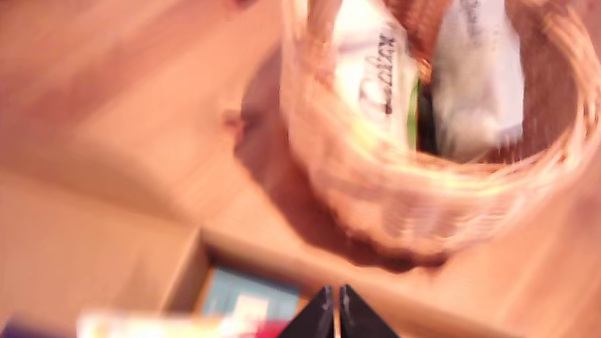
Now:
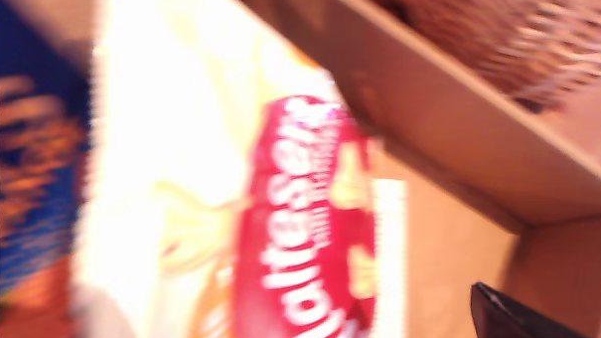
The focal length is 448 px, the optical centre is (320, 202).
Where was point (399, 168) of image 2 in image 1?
hidden
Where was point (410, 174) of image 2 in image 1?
hidden
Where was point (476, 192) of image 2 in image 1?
[437, 335]
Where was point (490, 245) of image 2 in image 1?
out of view
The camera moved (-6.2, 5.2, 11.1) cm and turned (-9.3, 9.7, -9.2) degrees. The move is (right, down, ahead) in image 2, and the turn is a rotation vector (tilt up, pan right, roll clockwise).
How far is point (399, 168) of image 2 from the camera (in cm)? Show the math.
Match in image 1: hidden, so can't triangulate
Depth ~ 21.3 cm
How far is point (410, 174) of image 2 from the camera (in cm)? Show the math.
Match in image 1: hidden, so can't triangulate
Depth ~ 21.5 cm
